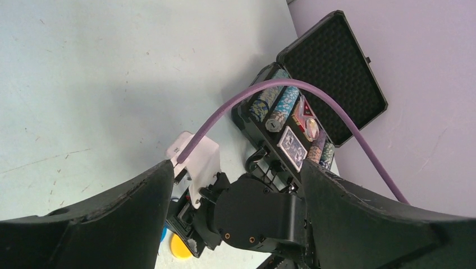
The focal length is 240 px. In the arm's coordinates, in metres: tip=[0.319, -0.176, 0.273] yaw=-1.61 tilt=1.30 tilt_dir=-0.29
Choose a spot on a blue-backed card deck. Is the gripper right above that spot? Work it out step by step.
Blue-backed card deck: at (289, 145)
Going straight down, the gripper lands at: (109, 192)
Gap right in the image: about 0.349 m
Gap up in the image: about 0.125 m
Image right, in the arm's axes = (cos(yaw), sin(yaw)) = (cos(-1.61), sin(-1.61)) = (-0.039, -0.999)
Image up, in the arm's axes = (-sin(yaw), cos(yaw)) = (0.999, -0.039)
Move = gap right * image right + gap up * image up = 0.349 * (-0.039, -0.999) + 0.125 * (0.999, -0.039) = (0.111, -0.354) m
Goal = tip + move = (0.319, -0.176) + (0.111, -0.354) = (0.430, -0.530) m
Length of the move = sqrt(0.111^2 + (-0.354)^2) = 0.371 m
Lined up (within 0.02 m)? 0.371 >= 0.02, so no
